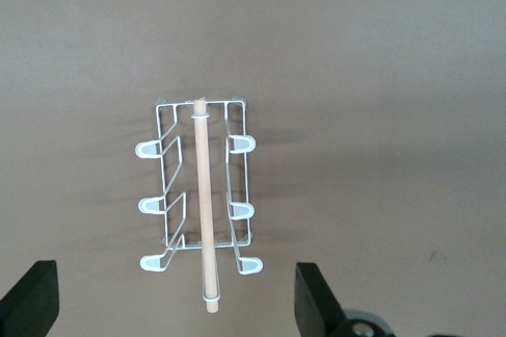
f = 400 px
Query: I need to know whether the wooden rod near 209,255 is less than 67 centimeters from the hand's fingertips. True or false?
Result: True
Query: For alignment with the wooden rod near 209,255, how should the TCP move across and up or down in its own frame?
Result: Right 1.9 centimeters, down 10.2 centimeters
